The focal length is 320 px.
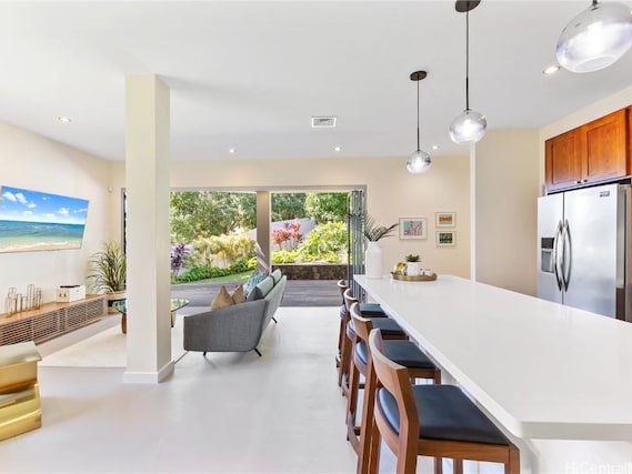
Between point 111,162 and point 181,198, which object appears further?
point 181,198

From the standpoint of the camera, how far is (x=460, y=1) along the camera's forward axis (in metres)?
1.97

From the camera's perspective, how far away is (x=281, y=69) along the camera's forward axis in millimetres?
2724

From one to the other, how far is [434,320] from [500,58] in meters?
2.35

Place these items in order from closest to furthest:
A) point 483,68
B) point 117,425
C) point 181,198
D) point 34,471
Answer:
1. point 34,471
2. point 117,425
3. point 483,68
4. point 181,198

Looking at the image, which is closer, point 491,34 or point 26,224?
point 491,34

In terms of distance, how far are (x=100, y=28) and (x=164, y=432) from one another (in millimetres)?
2825

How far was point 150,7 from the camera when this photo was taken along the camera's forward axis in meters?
1.95

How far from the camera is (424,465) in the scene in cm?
188

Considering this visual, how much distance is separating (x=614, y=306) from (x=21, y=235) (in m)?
6.37

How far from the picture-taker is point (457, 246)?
583 centimetres

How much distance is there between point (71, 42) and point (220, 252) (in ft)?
26.6

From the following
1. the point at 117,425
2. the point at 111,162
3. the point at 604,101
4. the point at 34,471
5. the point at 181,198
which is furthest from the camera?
the point at 181,198

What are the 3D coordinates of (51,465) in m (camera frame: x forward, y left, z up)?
(1.75, 1.53, -1.33)

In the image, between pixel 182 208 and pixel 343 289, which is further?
pixel 182 208

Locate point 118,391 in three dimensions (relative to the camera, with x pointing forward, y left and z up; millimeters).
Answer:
(2639, 1709, -1331)

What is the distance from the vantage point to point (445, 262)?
5823 millimetres

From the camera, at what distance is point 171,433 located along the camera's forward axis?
209cm

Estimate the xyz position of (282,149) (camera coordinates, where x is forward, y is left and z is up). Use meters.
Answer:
(5.19, 0.56, 1.45)

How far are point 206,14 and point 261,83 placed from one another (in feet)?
3.14

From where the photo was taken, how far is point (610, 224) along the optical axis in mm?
2824

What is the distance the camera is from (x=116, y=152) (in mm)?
5203

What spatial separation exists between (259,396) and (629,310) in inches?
124
